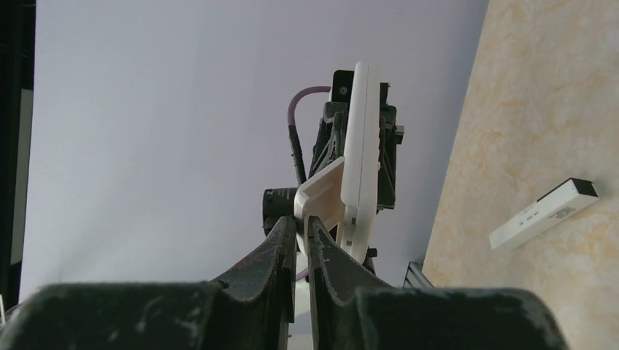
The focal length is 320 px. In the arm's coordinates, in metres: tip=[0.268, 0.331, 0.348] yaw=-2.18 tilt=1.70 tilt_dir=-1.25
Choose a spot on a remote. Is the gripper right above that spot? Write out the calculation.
Remote: pixel (363, 146)
Spot straight below the gripper: right of the picture
Gap right in the picture ≈ 0.039 m (measured in the arm's xy plane; from this camera angle, the point appears left of the landing spot)
Gap up in the picture ≈ 0.010 m
Picture right, in the arm's axes = (cos(yaw), sin(yaw)) = (cos(-2.18), sin(-2.18)) = (-0.572, -0.820)
Picture up, in the arm's axes = (-sin(yaw), cos(yaw)) = (0.820, -0.572)
Move = gap right × picture right + gap up × picture up = 0.039 × (-0.572, -0.820) + 0.010 × (0.820, -0.572) = (-0.014, -0.038) m
Target = tip + move = (0.268, 0.331) + (-0.014, -0.038) = (0.254, 0.293) m
Distance to move = √((-0.014)² + (-0.038)²) = 0.040 m
Lined up (within 0.02 m)? 0.040 ≥ 0.02, so no
